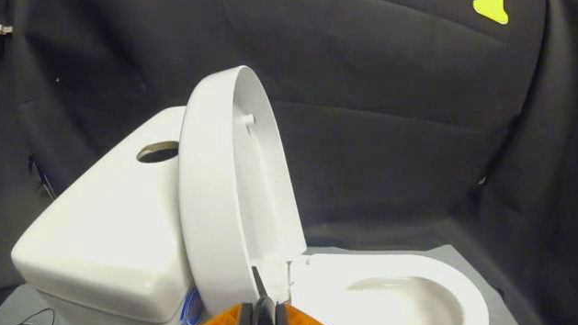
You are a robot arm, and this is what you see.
Say which is nearer to the lens: the surface at (x=462, y=157) or the surface at (x=210, y=16).
=> Between the surface at (x=462, y=157) and the surface at (x=210, y=16), the one that comes first in depth is the surface at (x=210, y=16).
Farther one, the surface at (x=358, y=127) or the surface at (x=247, y=38)?
=> Checking the surface at (x=358, y=127) against the surface at (x=247, y=38), the farther from the camera turns out to be the surface at (x=358, y=127).
Along the viewing direction, how far away is the surface at (x=90, y=119)?
=> In this image, the depth of the surface at (x=90, y=119) is roughly 0.788 m.
Guess how far the surface at (x=443, y=186) is from the lens.
=> The surface at (x=443, y=186) lies at roughly 1.144 m from the camera.
What depth does the camera see the surface at (x=37, y=85) at?
=> The depth of the surface at (x=37, y=85) is 0.632 m.
